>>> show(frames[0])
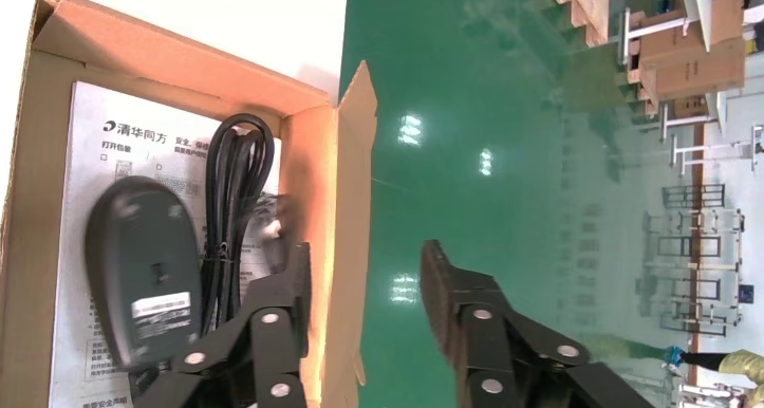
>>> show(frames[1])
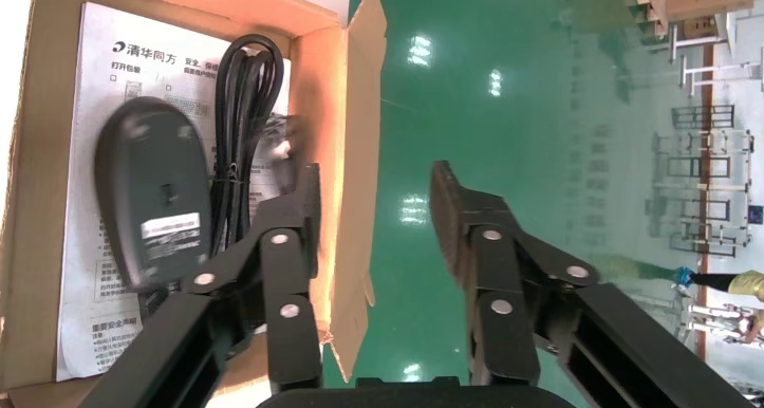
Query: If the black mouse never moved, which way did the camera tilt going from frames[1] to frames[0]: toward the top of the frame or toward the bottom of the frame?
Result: Toward the top of the frame
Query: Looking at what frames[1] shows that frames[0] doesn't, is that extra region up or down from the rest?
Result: Down
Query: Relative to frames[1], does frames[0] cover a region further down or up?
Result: Up
